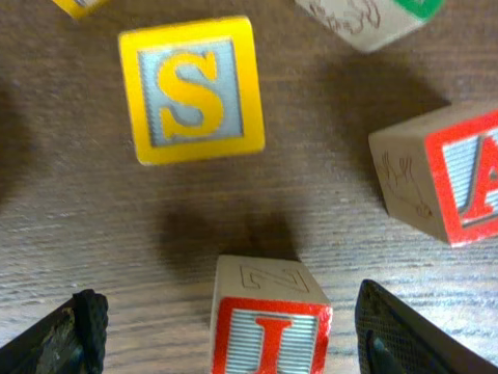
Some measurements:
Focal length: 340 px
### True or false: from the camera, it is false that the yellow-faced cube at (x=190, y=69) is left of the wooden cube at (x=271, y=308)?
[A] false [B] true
A

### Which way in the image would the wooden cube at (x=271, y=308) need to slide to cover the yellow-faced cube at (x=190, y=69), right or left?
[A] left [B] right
A

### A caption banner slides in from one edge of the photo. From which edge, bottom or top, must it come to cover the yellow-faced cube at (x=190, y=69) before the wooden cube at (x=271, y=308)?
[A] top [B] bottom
A

